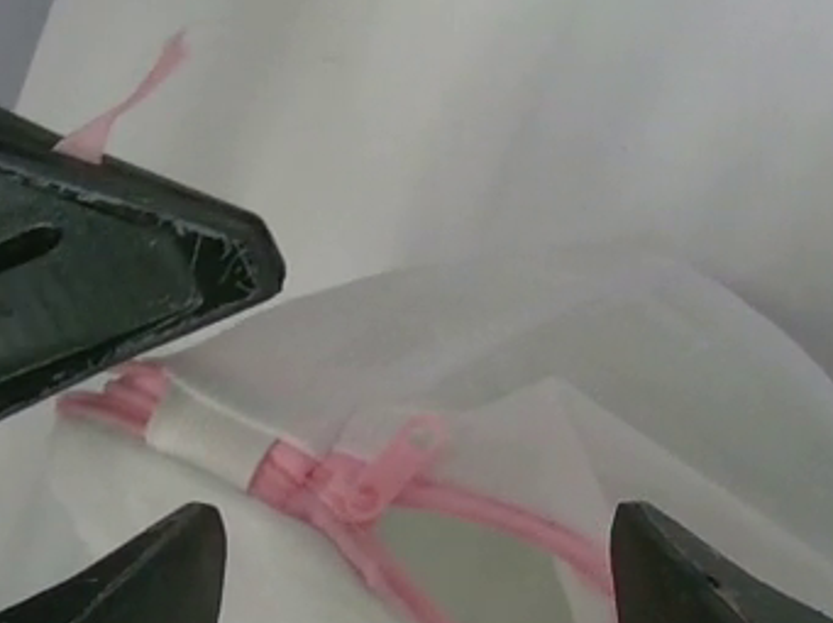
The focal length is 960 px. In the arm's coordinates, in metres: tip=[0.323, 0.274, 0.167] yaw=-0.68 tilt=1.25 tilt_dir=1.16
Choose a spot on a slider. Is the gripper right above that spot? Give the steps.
Slider: pixel (350, 484)
Spot straight below the gripper: (761, 588)
Error right in the picture ≈ -0.015 m
Error up in the picture ≈ 0.009 m
Picture right, in the arm's axes = (cos(yaw), sin(yaw)) = (cos(-0.68), sin(-0.68)) = (0.778, -0.629)
Picture up, in the arm's axes = (-sin(yaw), cos(yaw)) = (0.629, 0.778)
Move = error right * picture right + error up * picture up = -0.015 * (0.778, -0.629) + 0.009 * (0.629, 0.778) = (-0.006, 0.016) m
Goal = tip + move = (0.323, 0.274) + (-0.006, 0.016) = (0.317, 0.290) m
Distance to move = sqrt((-0.006)^2 + 0.016^2) = 0.017 m
Lined up (within 0.02 m)? 0.017 < 0.02, so yes
